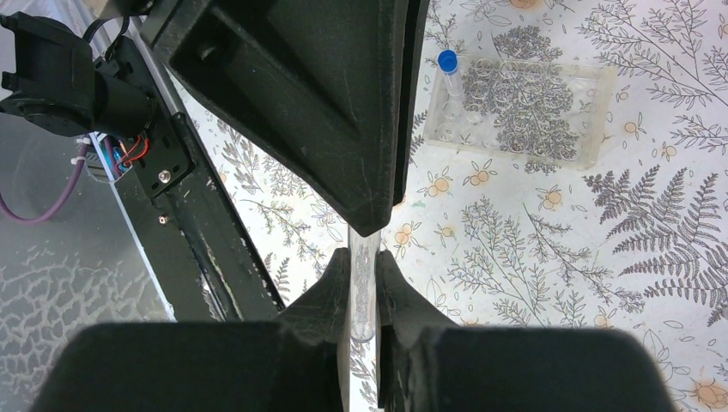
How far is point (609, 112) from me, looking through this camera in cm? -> 30.1 cm.
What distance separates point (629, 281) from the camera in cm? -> 29.2 cm.
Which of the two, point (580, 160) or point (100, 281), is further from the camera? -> Point (100, 281).
